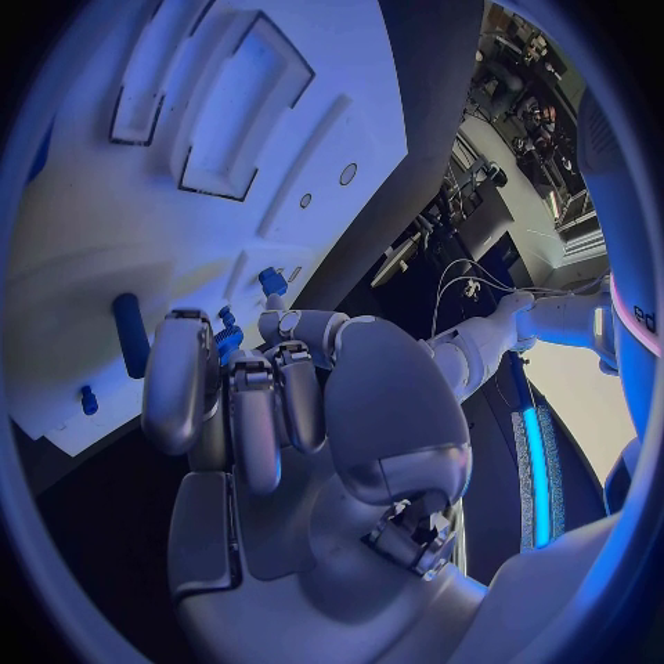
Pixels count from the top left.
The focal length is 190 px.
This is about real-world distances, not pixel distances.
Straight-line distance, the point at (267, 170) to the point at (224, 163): 3cm.
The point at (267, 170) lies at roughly 11cm from the camera.
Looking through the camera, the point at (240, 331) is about 24cm away.
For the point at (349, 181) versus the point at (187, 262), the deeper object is the point at (349, 181).
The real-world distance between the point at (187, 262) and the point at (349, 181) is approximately 16cm.
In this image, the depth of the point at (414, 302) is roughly 196cm.
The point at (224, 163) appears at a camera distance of 8cm.
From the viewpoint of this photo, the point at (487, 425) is 148cm away.
